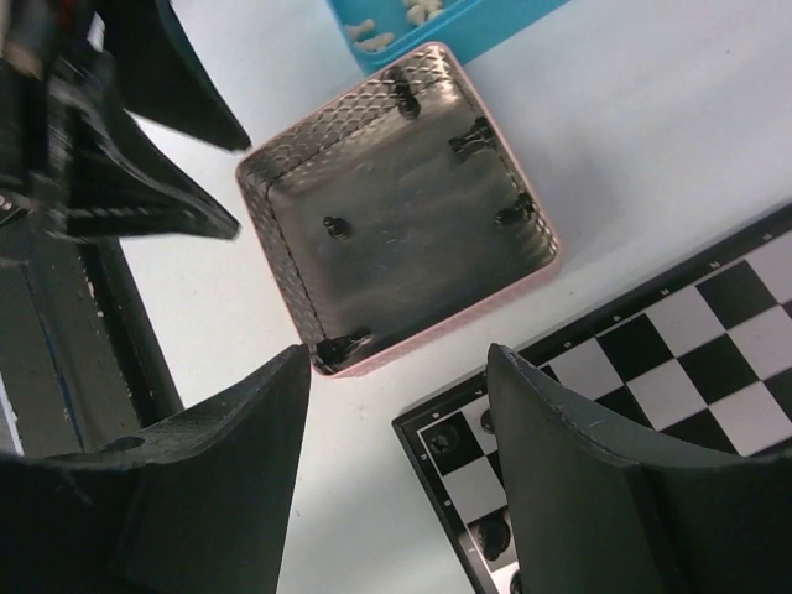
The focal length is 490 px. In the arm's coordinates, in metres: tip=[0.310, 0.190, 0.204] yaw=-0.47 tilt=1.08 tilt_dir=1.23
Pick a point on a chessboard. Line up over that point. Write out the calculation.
Chessboard: pixel (686, 355)
Spot straight below the gripper: (467, 369)
Error right in the image ≈ 0.128 m
Error up in the image ≈ 0.006 m
Image right, in the arm's axes = (cos(yaw), sin(yaw)) = (cos(-0.47), sin(-0.47)) = (0.892, -0.453)
Image up, in the arm's axes = (-sin(yaw), cos(yaw)) = (0.453, 0.892)
Move = error right × image right + error up × image up = 0.128 × (0.892, -0.453) + 0.006 × (0.453, 0.892) = (0.117, -0.053) m
New position = tip + move = (0.310, 0.190) + (0.117, -0.053) = (0.427, 0.137) m
Length of the move = √(0.117² + (-0.053)²) = 0.128 m
Lined up already (within 0.02 m)? 0.128 ≥ 0.02, so no
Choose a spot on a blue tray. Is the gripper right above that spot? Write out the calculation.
Blue tray: pixel (472, 25)
Spot straight below the gripper: (467, 369)
Error right in the image ≈ 0.015 m
Error up in the image ≈ 0.222 m
Image right, in the arm's axes = (cos(yaw), sin(yaw)) = (cos(-0.47), sin(-0.47)) = (0.892, -0.453)
Image up, in the arm's axes = (-sin(yaw), cos(yaw)) = (0.453, 0.892)
Move = error right × image right + error up × image up = 0.015 × (0.892, -0.453) + 0.222 × (0.453, 0.892) = (0.114, 0.191) m
New position = tip + move = (0.310, 0.190) + (0.114, 0.191) = (0.424, 0.381) m
Length of the move = √(0.114² + 0.191²) = 0.222 m
Lined up (within 0.02 m)? 0.222 ≥ 0.02, so no
